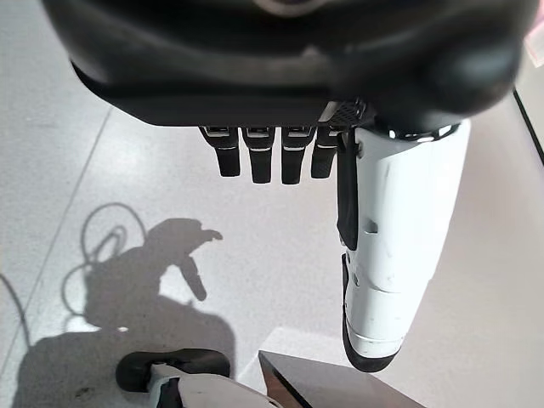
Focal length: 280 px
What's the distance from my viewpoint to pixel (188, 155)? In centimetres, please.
61.6 centimetres
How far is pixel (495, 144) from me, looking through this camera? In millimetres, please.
1294 millimetres
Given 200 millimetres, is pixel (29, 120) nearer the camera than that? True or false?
false
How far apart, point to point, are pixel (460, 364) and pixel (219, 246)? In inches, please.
29.7 inches
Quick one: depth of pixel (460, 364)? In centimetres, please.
77.3 centimetres
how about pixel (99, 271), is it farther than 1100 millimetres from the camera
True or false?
false
